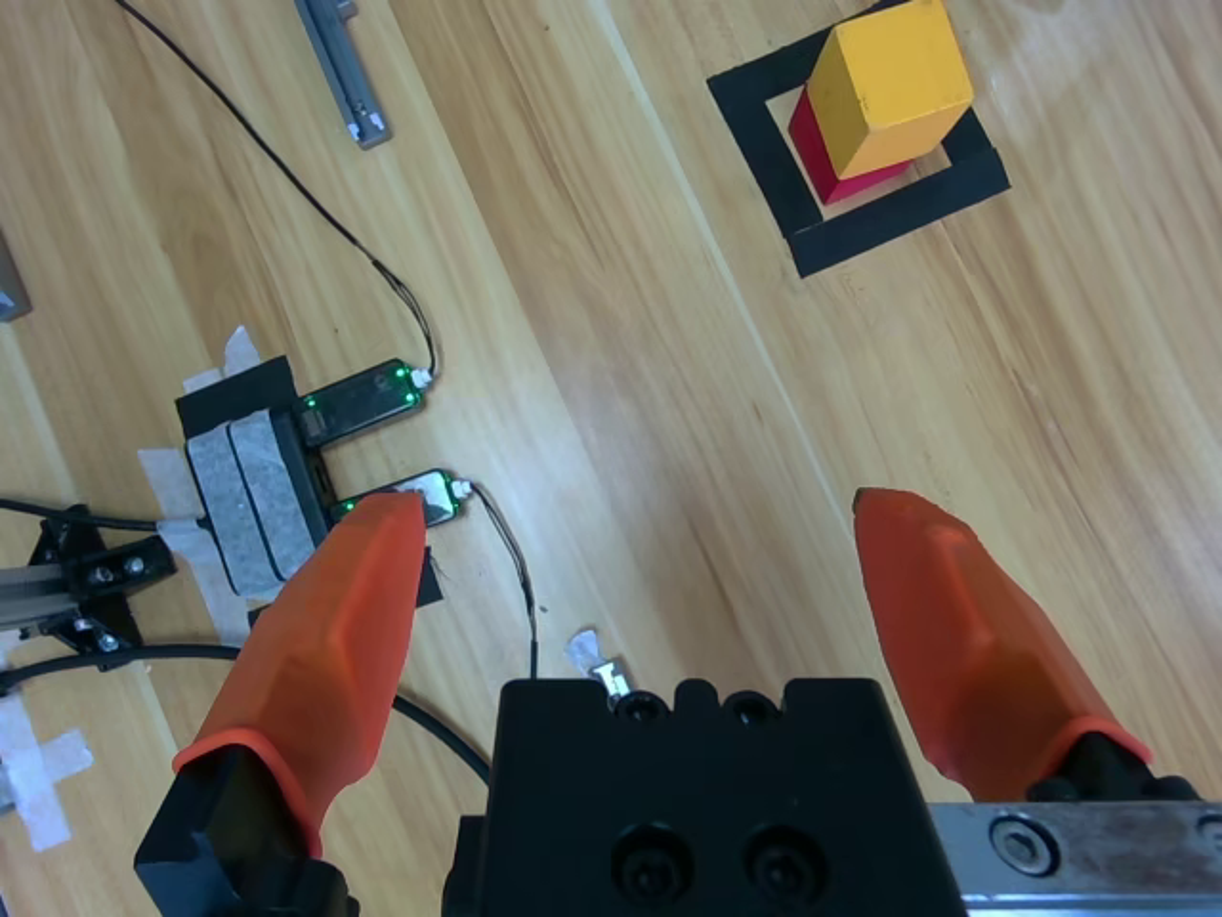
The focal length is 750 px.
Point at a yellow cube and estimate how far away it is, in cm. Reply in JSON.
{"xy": [888, 86], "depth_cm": 25.6}
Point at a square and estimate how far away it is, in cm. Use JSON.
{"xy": [821, 243], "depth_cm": 33.4}
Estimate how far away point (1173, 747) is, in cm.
31.9
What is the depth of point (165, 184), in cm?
34.7
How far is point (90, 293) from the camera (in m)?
0.347
